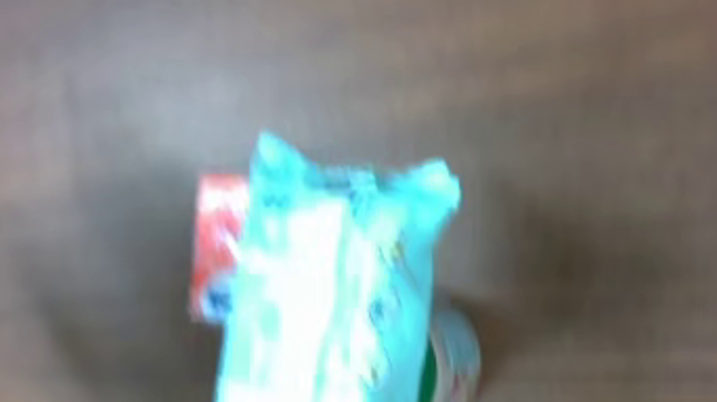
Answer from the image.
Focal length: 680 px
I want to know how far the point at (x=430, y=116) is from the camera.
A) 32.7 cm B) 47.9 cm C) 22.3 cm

A

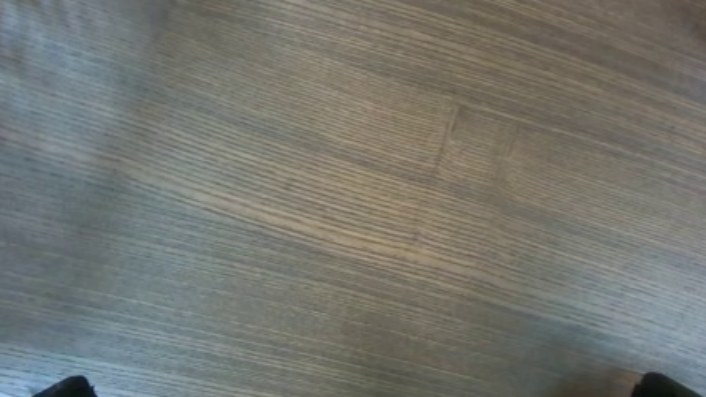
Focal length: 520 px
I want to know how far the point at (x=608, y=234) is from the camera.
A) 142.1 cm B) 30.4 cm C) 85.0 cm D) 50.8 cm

B

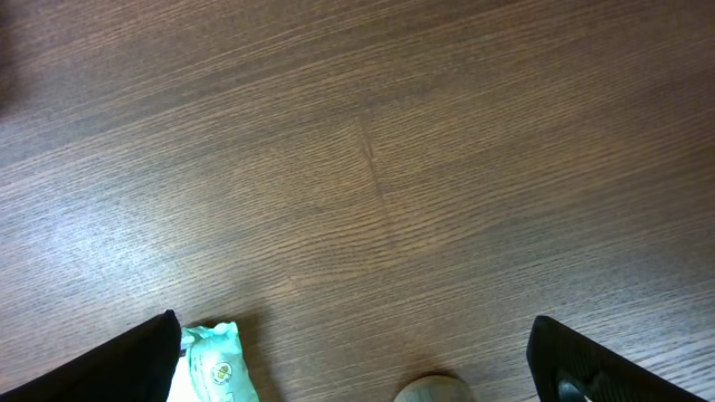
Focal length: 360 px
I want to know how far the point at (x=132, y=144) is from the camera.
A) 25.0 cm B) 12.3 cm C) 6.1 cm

A

